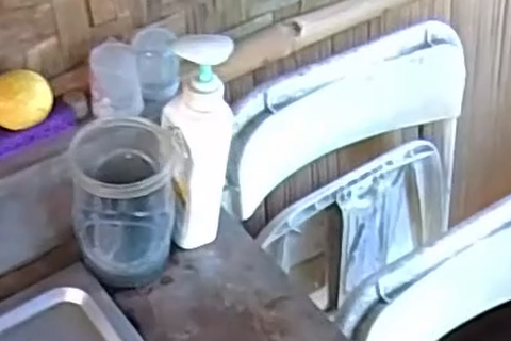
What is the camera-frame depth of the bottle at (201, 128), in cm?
73.5
